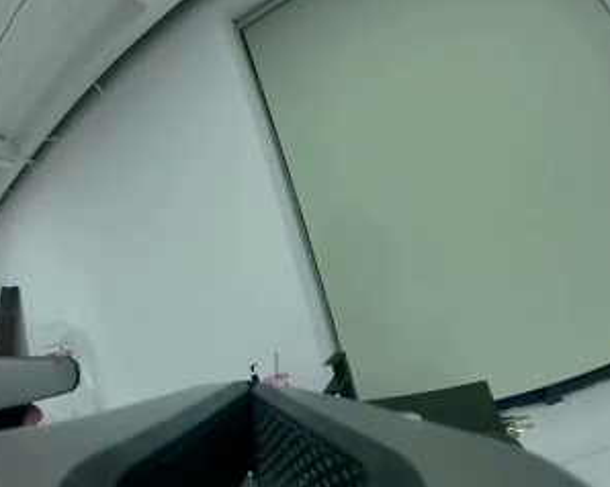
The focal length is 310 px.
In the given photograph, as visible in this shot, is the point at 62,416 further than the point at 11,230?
No

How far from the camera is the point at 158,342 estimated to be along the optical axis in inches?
52.80

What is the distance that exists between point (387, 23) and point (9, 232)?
3.310 metres

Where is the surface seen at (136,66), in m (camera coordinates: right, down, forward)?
(-0.929, -1.014, 1.424)

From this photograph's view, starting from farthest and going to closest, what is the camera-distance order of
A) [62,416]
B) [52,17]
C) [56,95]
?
1. [56,95]
2. [62,416]
3. [52,17]

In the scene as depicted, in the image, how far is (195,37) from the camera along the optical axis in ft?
4.179

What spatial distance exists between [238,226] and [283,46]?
0.867 m

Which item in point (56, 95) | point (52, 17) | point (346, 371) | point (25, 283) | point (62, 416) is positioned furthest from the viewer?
point (25, 283)

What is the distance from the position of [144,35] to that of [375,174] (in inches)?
60.13

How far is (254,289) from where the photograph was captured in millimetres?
1156

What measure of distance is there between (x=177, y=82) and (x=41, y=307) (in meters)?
1.944

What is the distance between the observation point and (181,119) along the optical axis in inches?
51.00

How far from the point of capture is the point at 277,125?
128.0 centimetres

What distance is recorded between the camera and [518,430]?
890 mm

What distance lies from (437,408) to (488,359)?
14.89 inches

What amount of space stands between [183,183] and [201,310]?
57.1 cm

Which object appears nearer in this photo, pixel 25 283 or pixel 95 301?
pixel 95 301

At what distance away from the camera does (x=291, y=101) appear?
125.8cm

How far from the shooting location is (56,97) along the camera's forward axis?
154.1cm

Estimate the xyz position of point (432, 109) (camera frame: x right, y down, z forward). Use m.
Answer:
(0.476, -0.482, 1.052)

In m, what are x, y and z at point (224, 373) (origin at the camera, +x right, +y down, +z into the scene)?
(-0.328, 0.551, 1.207)

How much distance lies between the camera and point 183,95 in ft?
4.253

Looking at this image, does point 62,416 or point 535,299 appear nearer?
point 535,299
